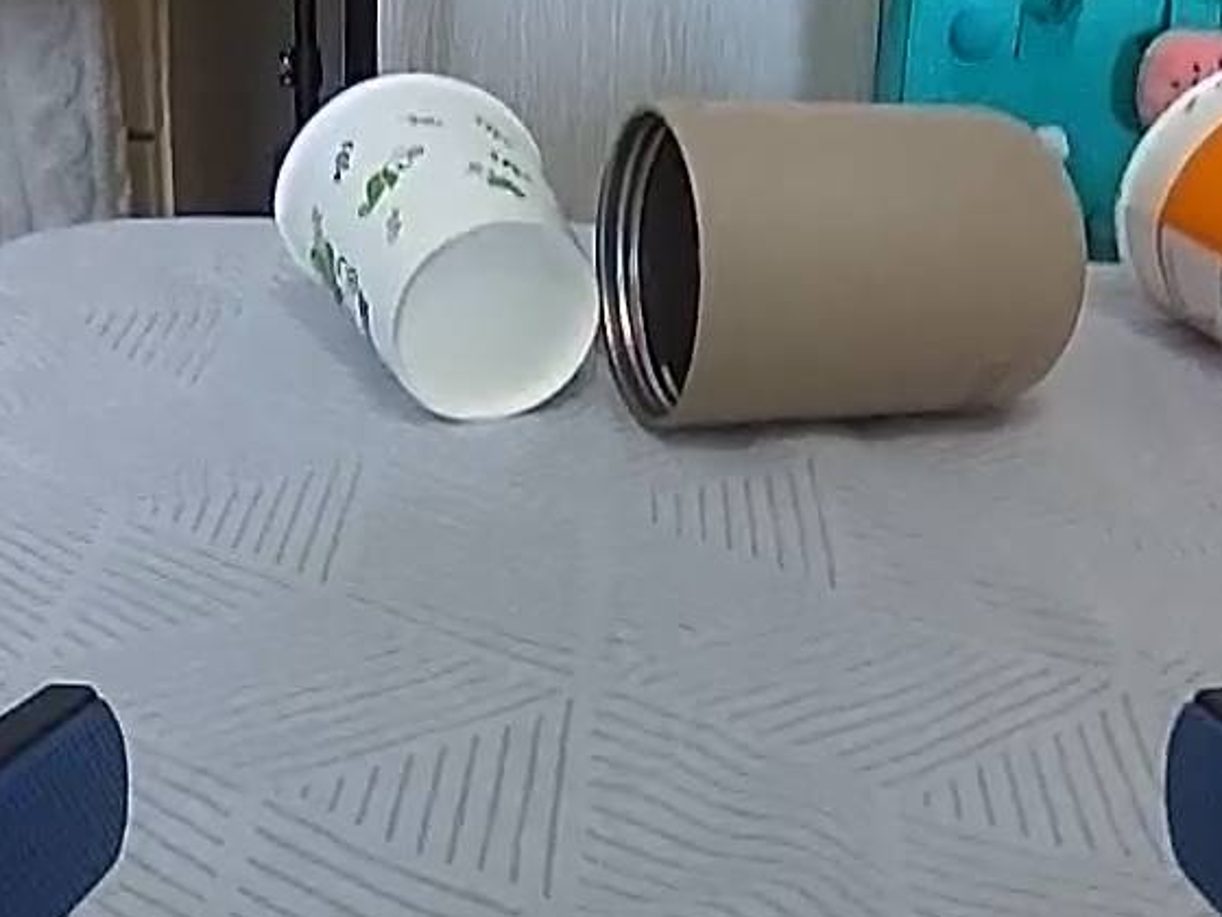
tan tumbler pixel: [839, 263]
